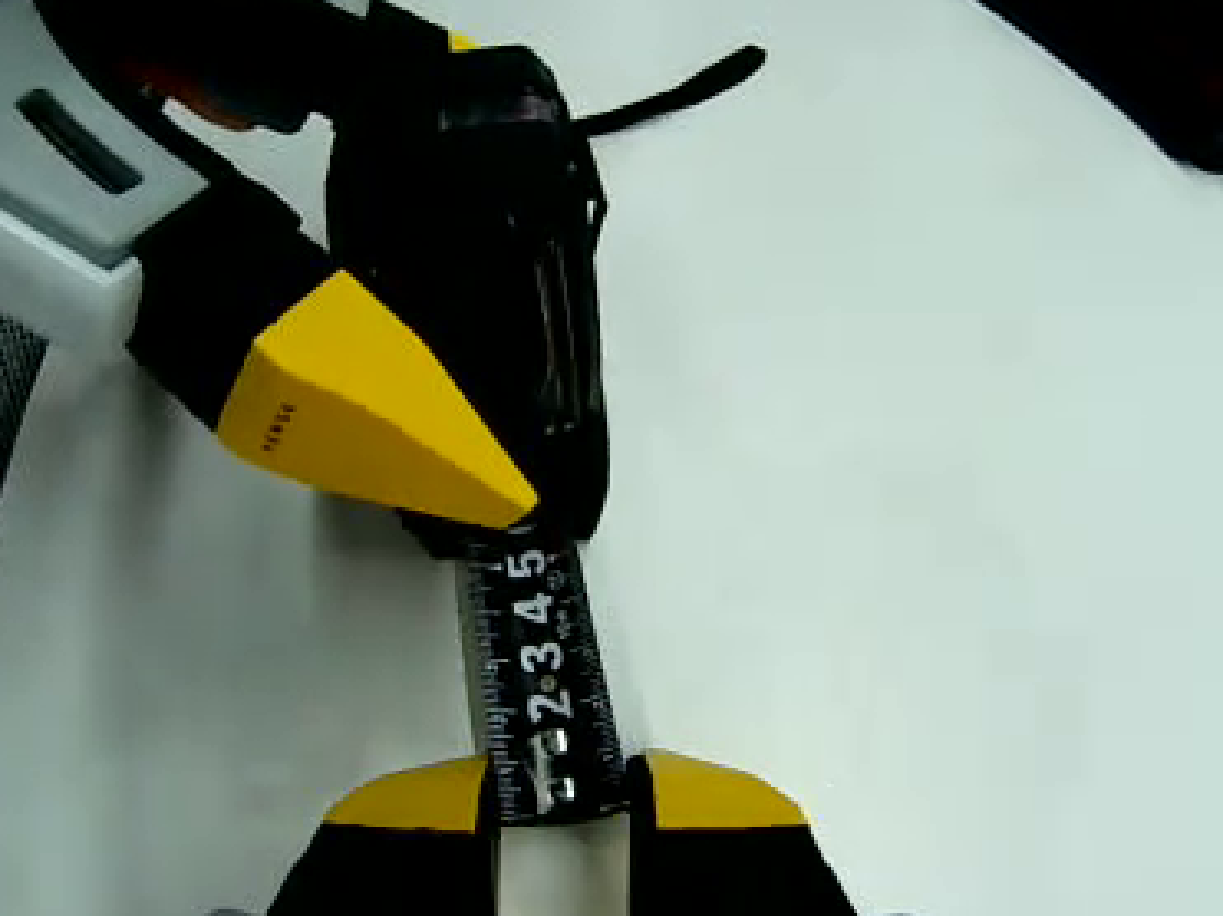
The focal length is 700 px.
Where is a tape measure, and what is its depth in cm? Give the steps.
Pixel: (542, 703)
Edges: (472, 691), (598, 665)
Apparent size = √((598 − 472)² + (691 − 665)²) = 129 px
Physical size ≈ 2.2 cm
Distance from the camera = focal length × physical size / apparent size = 700 × 2.2 / 129 = 11.9 cm
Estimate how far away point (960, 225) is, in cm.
20.6
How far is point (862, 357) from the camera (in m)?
0.18
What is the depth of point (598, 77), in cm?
26.2
